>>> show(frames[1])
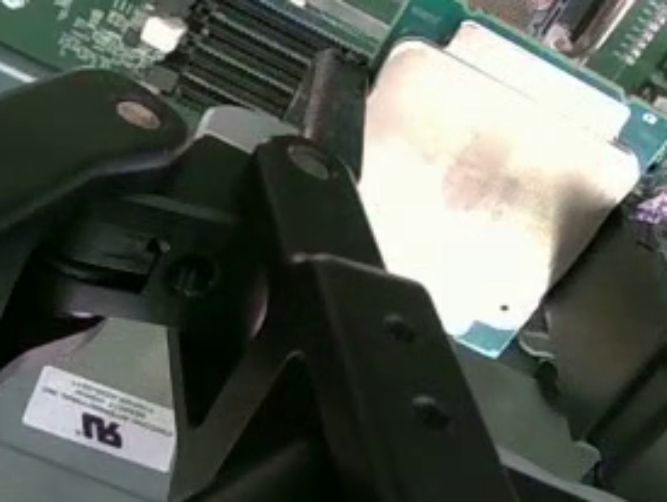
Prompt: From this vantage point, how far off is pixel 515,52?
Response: 0.136 meters.

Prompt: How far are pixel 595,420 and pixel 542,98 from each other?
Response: 0.047 meters.

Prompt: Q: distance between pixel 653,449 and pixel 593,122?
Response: 0.051 meters.

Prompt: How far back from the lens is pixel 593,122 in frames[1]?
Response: 0.140 meters.

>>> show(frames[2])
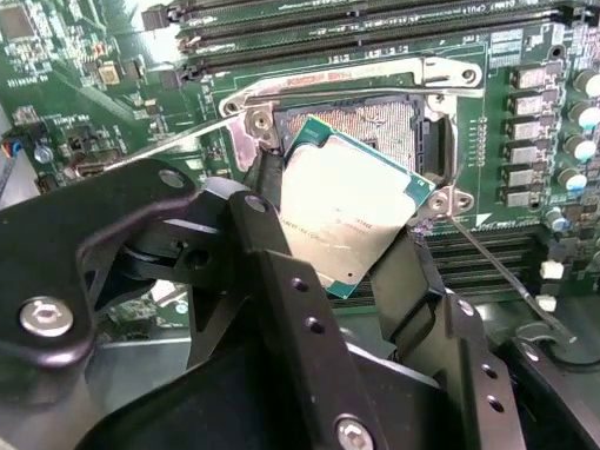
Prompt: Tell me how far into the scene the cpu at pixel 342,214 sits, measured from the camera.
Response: 0.147 meters.

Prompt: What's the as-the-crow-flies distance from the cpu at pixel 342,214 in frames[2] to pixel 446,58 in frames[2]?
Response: 0.078 meters.

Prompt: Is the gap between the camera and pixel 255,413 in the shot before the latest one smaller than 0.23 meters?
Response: Yes.

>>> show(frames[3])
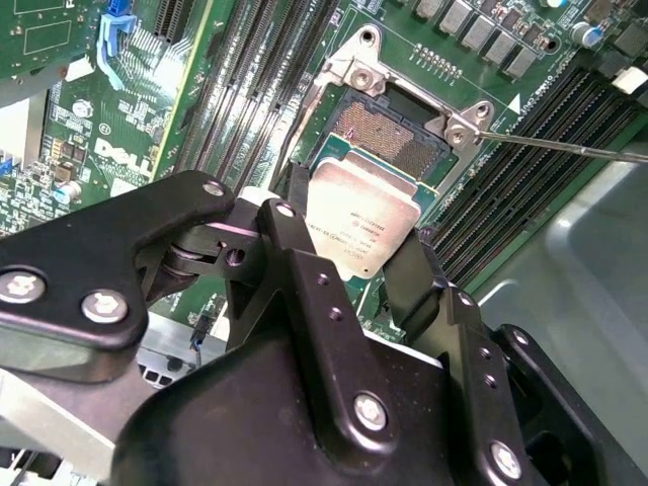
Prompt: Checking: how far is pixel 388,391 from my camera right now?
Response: 0.066 meters.

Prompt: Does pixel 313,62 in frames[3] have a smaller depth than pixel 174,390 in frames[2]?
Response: No.

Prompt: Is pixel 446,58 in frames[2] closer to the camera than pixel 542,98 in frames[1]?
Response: No.

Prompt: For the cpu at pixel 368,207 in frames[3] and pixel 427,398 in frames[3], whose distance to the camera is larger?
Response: The cpu at pixel 368,207 in frames[3].

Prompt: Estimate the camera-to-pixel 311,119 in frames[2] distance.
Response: 0.137 meters.

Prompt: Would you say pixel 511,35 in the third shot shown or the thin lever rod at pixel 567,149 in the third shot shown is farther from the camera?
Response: Pixel 511,35 in the third shot shown.

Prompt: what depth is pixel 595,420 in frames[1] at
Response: 0.129 meters.

